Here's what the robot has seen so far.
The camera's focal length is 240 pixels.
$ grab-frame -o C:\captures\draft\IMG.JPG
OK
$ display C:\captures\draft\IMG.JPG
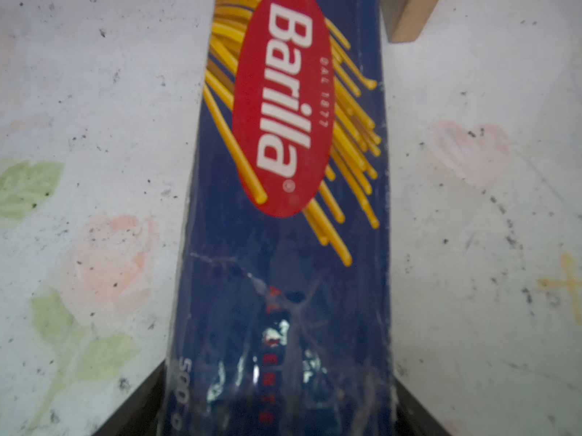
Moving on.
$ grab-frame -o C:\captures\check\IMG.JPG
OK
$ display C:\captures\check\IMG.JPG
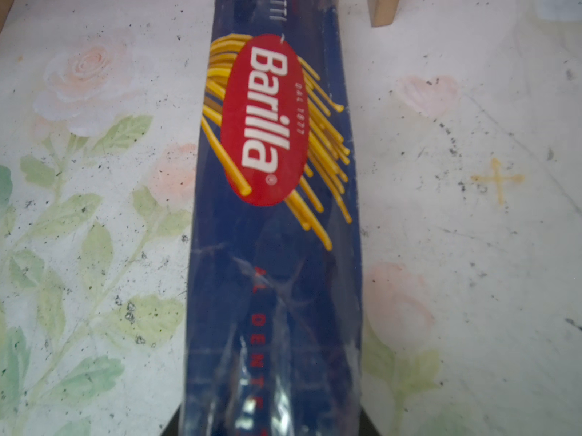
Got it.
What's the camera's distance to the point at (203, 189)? about 7.6 cm
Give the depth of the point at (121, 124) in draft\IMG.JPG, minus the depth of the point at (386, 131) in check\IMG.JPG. -4.5 cm
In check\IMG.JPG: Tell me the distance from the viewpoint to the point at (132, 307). about 14.3 cm
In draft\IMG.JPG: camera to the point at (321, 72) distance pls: about 9.1 cm
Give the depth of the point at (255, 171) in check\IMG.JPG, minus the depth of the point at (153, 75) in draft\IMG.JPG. -5.0 cm
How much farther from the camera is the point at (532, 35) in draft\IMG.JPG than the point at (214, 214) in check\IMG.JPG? 7.3 cm
